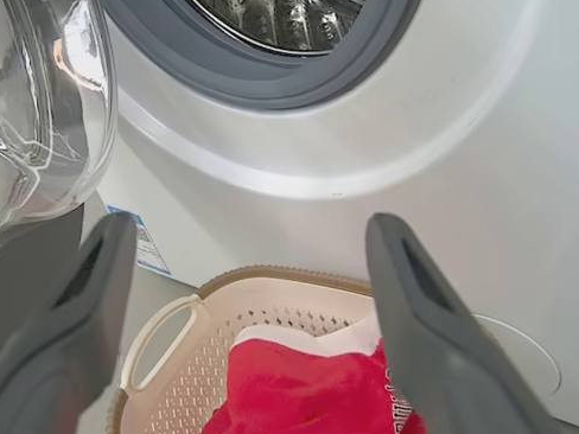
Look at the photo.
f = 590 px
Looking at the spot at [473, 289] and the spot at [438, 80], what sits nearer the lens is the spot at [438, 80].
Between the spot at [458, 13] and the spot at [288, 247], the object deeper in the scene is the spot at [288, 247].
Comparing the spot at [312, 417] and the spot at [201, 427], the smaller distance from the camera belongs to the spot at [312, 417].
